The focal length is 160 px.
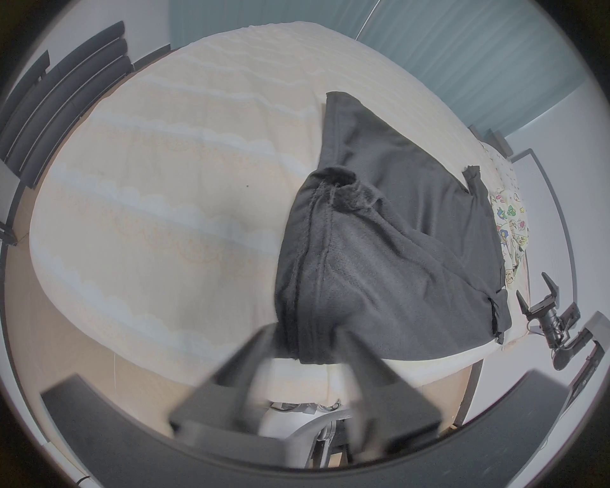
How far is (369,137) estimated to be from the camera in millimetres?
161

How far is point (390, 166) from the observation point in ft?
0.55

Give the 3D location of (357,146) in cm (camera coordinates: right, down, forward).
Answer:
(5.5, -10.1, 15.1)

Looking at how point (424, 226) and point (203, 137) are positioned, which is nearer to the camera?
point (203, 137)

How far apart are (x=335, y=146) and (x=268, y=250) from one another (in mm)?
112

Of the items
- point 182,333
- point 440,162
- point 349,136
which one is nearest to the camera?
point 182,333

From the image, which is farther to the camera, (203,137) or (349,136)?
(349,136)

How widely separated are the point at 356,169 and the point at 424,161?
0.15m

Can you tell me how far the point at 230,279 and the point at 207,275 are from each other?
15 millimetres

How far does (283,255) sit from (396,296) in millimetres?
115

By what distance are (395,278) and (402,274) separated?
11mm

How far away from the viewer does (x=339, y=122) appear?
0.15 m

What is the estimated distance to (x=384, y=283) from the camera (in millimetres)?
141

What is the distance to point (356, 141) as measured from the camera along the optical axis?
0.501 ft

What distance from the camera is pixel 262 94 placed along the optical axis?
150mm

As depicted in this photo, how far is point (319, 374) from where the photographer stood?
0.330 feet

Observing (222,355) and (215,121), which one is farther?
(215,121)

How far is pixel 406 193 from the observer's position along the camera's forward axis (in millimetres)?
165

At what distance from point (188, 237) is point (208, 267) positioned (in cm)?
2.4

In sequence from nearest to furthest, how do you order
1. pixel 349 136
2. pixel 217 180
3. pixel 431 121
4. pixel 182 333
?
pixel 182 333
pixel 217 180
pixel 349 136
pixel 431 121

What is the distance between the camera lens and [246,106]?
138 millimetres

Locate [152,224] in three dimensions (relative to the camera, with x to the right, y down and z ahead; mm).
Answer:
(-104, -14, 88)

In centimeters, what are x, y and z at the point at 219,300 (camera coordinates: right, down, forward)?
(-5.2, 3.5, 9.2)
